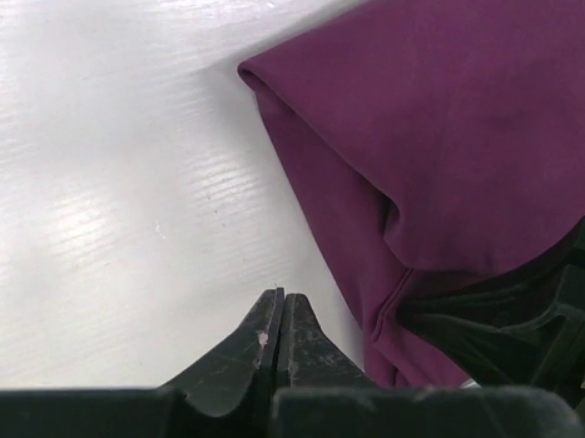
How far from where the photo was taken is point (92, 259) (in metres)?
0.243

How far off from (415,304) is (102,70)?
0.198m

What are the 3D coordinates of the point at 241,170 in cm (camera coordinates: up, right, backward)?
(2.6, -2.7, -26.5)

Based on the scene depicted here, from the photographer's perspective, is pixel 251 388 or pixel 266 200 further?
pixel 266 200

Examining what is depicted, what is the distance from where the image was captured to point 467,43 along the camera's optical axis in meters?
0.280

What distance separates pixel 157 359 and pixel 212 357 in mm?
198

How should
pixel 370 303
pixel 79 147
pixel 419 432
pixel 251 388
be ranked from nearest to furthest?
pixel 419 432, pixel 251 388, pixel 79 147, pixel 370 303

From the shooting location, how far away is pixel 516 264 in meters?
0.299

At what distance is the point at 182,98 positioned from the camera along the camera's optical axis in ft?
0.793

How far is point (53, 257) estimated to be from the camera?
23.4 centimetres

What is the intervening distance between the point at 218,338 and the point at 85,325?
0.075 metres

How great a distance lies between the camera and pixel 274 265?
0.949ft

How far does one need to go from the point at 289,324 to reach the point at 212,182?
162 millimetres

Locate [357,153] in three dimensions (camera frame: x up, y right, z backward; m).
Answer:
(0.032, 0.032, -0.245)

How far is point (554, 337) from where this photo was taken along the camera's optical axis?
0.190 metres

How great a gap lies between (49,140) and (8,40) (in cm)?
4.2

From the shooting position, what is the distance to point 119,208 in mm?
244

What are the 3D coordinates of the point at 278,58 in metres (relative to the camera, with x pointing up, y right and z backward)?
(0.075, -0.006, -0.235)

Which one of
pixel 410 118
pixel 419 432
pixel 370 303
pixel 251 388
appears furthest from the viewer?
pixel 370 303

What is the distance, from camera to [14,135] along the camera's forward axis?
21.5 cm

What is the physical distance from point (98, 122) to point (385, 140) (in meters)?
0.139

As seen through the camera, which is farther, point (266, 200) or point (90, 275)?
point (266, 200)

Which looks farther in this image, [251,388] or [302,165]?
[302,165]
